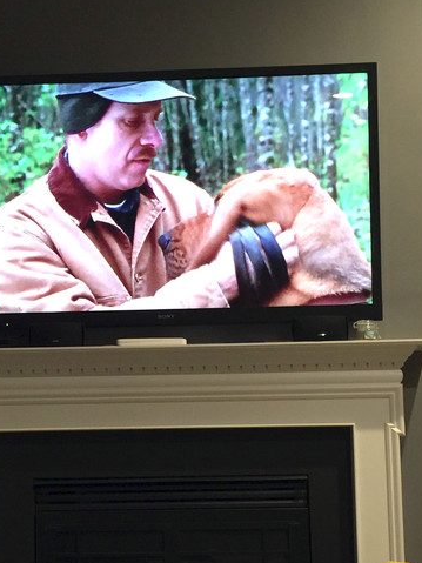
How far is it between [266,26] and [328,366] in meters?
1.03

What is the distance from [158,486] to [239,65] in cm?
125

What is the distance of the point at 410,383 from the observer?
300 cm

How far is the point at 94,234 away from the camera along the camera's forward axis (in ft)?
9.67

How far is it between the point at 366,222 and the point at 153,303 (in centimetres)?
63

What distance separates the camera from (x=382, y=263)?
3.04 metres

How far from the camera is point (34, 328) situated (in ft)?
9.61

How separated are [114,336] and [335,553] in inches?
34.4

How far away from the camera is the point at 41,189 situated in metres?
2.97

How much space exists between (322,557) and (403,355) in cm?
61

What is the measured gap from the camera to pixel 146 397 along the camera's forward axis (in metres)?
2.90

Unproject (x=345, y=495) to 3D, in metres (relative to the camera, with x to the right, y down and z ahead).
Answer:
(0.38, 0.60, 2.92)

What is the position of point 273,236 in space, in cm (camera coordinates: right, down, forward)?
(17, -12, 296)

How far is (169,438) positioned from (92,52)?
3.82 feet

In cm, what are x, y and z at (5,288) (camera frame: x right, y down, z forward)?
(-58, 2, 293)

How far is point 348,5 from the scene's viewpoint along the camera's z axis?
10.4 feet

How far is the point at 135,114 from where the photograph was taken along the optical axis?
118 inches

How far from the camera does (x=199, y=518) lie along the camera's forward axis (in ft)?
9.54
